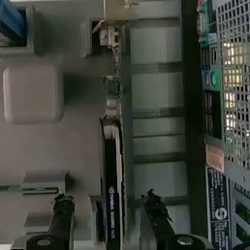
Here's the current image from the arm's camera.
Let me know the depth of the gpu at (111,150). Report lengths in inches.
Around 10.0 inches
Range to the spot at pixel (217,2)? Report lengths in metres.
Around 0.278 metres
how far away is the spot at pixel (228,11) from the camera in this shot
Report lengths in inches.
Around 10.3 inches
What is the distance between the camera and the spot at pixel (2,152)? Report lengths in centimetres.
Around 32.2 centimetres
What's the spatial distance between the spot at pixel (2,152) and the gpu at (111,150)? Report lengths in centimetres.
Around 11.7 centimetres
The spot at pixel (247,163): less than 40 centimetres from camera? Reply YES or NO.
YES
